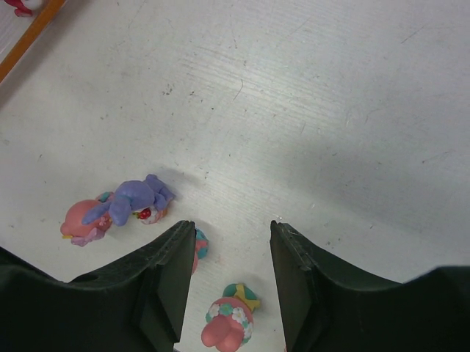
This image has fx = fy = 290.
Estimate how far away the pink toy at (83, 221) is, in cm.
27.6
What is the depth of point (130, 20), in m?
0.287
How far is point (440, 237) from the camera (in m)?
0.243
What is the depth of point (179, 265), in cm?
11.2
